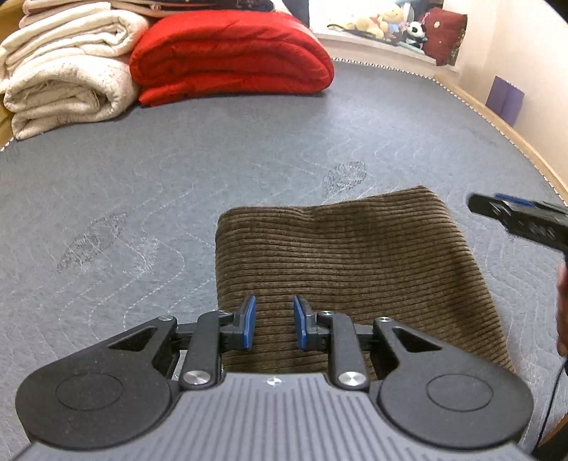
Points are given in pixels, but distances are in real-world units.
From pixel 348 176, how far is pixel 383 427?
41.9 centimetres

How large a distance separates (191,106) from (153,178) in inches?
13.14

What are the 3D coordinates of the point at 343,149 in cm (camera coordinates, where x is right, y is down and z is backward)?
(13.0, -16.9, -48.9)

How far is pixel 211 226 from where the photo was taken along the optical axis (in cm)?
33.9

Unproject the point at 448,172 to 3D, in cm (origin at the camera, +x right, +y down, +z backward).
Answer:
(36.7, -13.2, -46.6)

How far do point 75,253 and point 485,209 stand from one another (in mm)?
529

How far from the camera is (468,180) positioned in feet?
1.502

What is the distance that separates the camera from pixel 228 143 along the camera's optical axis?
0.486 meters

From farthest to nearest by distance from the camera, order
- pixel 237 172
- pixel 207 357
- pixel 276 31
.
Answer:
pixel 276 31 > pixel 237 172 > pixel 207 357

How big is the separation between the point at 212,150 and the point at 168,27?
41.0 cm

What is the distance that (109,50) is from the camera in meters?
0.484

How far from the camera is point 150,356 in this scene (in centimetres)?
6.4

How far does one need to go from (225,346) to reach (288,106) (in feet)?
2.156

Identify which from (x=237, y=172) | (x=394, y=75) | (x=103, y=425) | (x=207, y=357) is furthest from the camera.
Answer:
(x=394, y=75)

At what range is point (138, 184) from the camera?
0.397 meters

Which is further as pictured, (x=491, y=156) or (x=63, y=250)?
(x=491, y=156)

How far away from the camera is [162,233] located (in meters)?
0.327

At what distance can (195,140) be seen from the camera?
19.44 inches

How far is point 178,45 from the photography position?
506mm

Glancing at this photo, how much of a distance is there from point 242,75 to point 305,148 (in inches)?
13.74

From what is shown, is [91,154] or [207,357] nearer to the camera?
[207,357]

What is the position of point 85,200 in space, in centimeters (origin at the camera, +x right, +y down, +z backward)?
(-34.0, -6.0, -36.9)

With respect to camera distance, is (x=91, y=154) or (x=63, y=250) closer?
(x=63, y=250)
